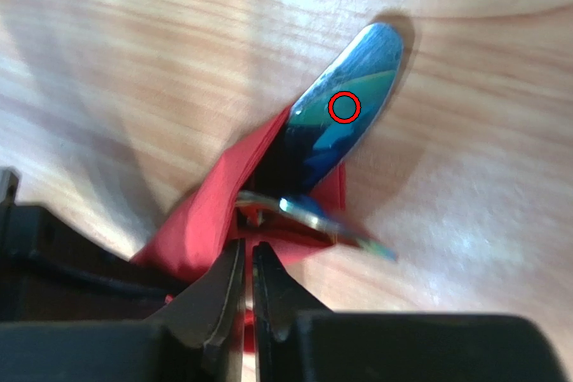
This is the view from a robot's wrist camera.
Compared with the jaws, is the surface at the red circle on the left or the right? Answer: Pretty sure it's right.
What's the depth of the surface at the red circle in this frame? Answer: It's roughly 10 centimetres from the lens.
